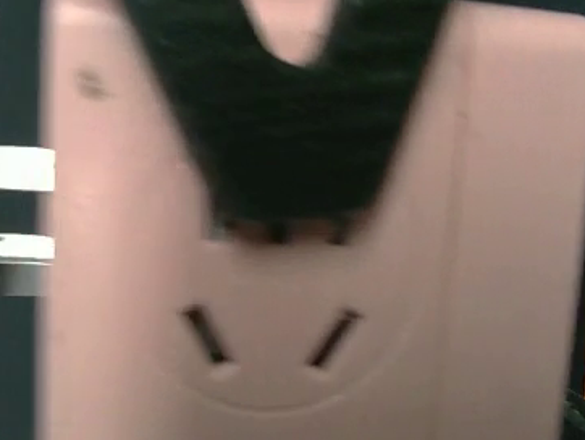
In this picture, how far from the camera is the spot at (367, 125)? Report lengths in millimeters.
59 mm

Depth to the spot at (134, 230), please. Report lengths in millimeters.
63 mm

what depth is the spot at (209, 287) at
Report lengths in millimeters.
65 mm

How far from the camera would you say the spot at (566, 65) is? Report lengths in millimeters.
69 mm

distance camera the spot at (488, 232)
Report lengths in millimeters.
70 mm

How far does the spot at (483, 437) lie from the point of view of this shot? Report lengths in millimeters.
75 mm

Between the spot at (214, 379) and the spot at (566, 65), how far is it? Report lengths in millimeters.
50 mm

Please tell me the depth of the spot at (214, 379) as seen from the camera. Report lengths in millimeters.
67 mm

